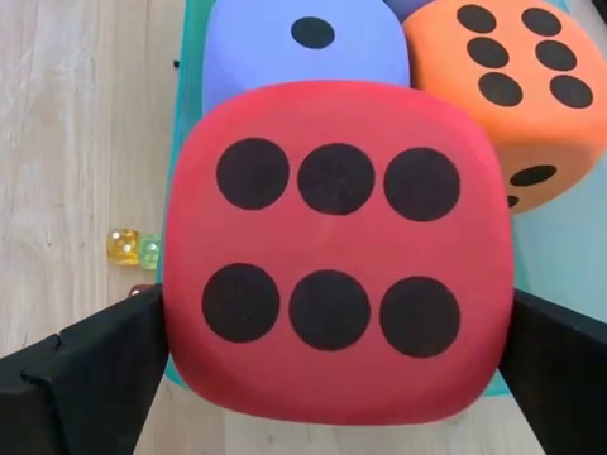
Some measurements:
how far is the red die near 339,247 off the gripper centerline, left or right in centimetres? right by 0.1 cm
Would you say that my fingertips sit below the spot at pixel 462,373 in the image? nope
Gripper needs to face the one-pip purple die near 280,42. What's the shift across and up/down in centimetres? left by 1.3 cm; up by 6.7 cm
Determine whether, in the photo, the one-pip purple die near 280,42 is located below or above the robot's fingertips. above
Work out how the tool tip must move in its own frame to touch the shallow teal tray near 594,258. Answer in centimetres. right by 15.4 cm; down by 3.5 cm; forward by 10.2 cm
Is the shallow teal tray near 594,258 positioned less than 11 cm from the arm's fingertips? nope
